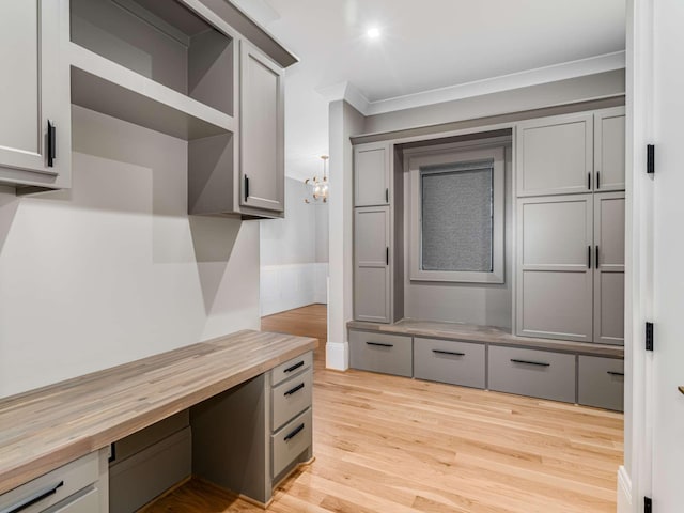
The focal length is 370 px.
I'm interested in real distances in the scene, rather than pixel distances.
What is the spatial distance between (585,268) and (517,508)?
1.96 meters

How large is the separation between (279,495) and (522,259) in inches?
102

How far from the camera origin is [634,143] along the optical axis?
4.95ft

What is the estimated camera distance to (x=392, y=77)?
11.7ft

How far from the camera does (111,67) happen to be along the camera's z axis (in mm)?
1424

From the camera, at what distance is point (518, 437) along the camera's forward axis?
8.25 feet

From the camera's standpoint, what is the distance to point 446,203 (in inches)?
156

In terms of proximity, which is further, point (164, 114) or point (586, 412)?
point (586, 412)

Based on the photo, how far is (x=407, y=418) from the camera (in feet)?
9.22

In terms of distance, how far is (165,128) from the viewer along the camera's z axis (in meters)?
1.93

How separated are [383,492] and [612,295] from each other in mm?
2325

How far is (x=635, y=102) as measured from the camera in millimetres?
1477

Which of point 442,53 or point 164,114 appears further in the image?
point 442,53

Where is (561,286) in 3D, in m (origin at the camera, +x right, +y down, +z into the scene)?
(1.82, 0.25, 3.08)

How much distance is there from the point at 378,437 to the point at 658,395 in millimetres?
1644

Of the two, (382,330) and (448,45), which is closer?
(448,45)

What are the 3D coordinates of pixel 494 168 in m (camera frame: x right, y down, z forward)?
(1.54, -0.89, 3.75)

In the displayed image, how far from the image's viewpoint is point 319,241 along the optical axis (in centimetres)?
903

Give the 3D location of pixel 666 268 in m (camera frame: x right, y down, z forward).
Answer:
(1.15, 0.04, 1.32)

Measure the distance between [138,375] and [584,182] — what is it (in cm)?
335

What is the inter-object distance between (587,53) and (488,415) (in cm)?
309

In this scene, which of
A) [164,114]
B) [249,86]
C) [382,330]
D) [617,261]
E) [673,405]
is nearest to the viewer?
[673,405]

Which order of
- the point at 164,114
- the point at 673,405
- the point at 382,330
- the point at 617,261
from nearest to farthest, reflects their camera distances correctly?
the point at 673,405
the point at 164,114
the point at 617,261
the point at 382,330
